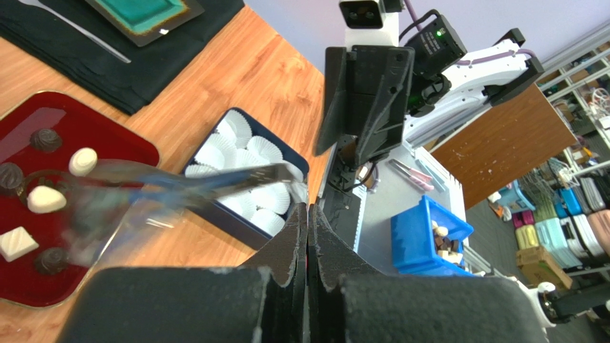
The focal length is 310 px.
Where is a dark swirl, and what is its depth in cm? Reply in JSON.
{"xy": [45, 141], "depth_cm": 37.0}
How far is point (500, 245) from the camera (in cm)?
328.8
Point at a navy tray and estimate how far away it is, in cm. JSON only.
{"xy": [217, 213], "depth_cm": 45.2}
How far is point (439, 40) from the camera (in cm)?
35.4
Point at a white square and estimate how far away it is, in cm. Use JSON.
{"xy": [17, 243], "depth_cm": 31.5}
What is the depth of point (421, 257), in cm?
64.5
